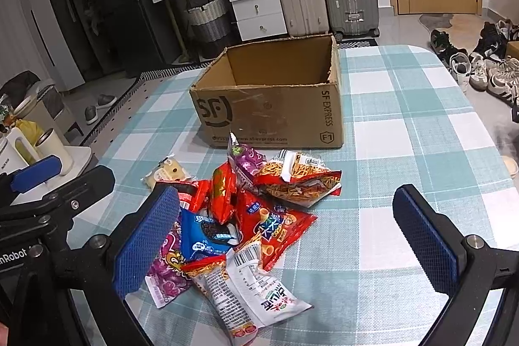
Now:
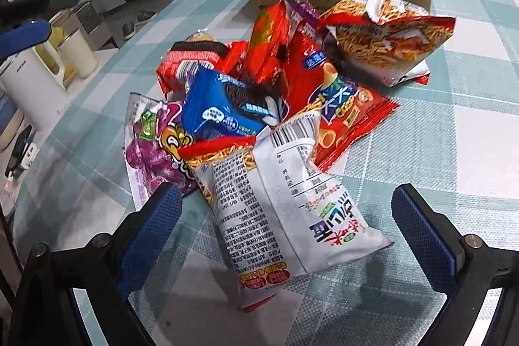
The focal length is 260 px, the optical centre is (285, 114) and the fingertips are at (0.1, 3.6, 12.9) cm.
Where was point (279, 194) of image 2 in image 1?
[243, 290]
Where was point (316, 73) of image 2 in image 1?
[255, 216]
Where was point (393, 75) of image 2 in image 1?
[307, 203]
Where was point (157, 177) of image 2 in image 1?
[167, 281]
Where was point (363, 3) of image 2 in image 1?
[281, 163]
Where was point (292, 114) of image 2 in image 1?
[244, 241]
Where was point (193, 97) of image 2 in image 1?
[184, 235]
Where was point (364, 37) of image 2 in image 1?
[283, 186]
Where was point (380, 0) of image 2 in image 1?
[292, 159]
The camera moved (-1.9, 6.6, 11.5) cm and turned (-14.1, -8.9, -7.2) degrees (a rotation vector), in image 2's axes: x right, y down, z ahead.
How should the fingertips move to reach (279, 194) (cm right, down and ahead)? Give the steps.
Same point in image 1: (243, 290)
Lens distortion: too large to triangulate
Depth by eye ≈ 11.9 cm
Right of the camera = (x − centre x) × depth ÷ focal length = (279 − 285) × 11.9 ÷ 260 = -0.3 cm
Down from the camera = (y − centre y) × depth ÷ focal length = (194 − 114) × 11.9 ÷ 260 = 3.7 cm
Offset = (right, down, depth) − fingertips = (-0.3, 3.7, 11.9) − (0.1, 3.6, 12.9) = (-0.4, 0.1, -1.0) cm
Between the fingers? yes
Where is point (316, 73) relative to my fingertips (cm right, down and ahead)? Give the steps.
Same point in image 1: (255, 216)
Lens distortion: too large to triangulate
Depth by eye ≈ 17.0 cm
Right of the camera = (x − centre x) × depth ÷ focal length = (316 − 285) × 17.0 ÷ 260 = 2.0 cm
Down from the camera = (y − centre y) × depth ÷ focal length = (73 − 114) × 17.0 ÷ 260 = -2.7 cm
Offset = (right, down, depth) − fingertips = (2.0, -2.7, 17.0) − (0.1, 3.6, 12.9) = (1.9, -6.3, 4.1) cm
Between the fingers? no
